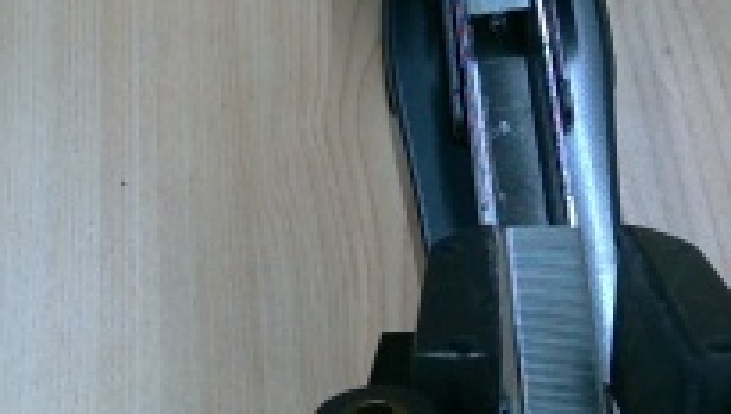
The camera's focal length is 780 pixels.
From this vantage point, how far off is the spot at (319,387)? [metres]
0.170 m.
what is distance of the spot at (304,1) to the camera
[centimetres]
20.6 cm.
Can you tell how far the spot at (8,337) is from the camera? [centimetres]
18.8 cm.
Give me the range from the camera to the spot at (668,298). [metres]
0.078 m.
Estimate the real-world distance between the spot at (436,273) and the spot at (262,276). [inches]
3.8 in.
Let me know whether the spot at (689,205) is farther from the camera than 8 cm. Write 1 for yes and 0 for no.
1
